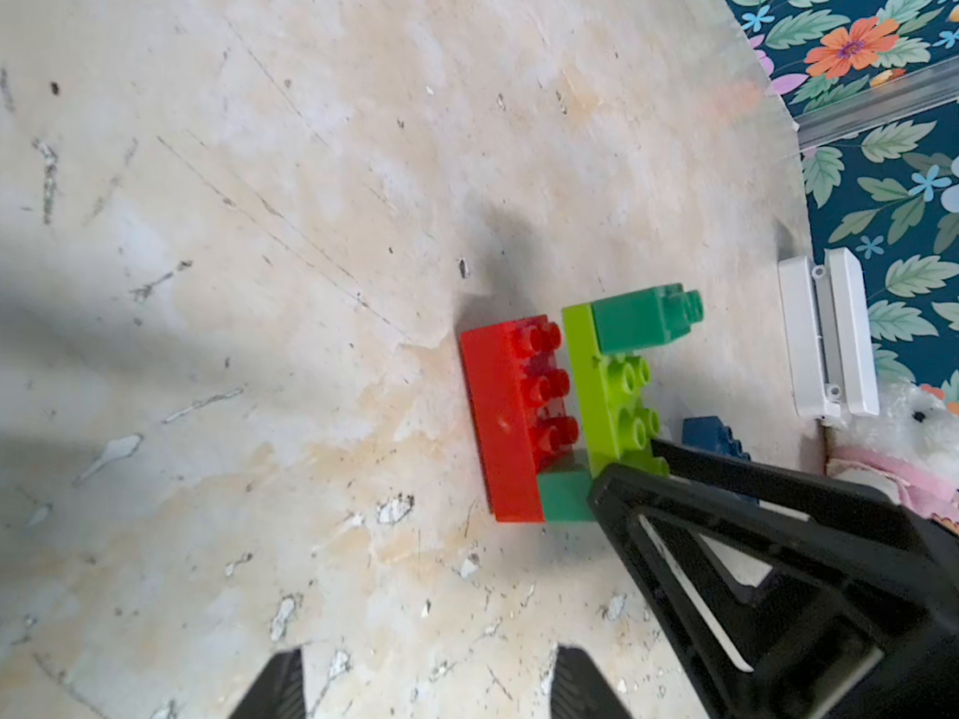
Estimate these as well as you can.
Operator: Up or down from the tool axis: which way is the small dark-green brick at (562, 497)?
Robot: down
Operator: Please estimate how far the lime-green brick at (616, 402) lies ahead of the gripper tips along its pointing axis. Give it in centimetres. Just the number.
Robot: 8.6
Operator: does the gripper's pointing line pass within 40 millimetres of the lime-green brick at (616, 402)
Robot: no
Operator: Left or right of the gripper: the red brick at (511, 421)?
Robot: right
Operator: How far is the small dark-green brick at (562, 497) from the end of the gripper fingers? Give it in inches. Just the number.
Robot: 4.0
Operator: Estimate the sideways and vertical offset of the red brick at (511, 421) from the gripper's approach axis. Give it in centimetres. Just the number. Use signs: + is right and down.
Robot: (2.5, 2.1)
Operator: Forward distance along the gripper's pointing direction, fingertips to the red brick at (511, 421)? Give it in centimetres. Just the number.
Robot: 10.3
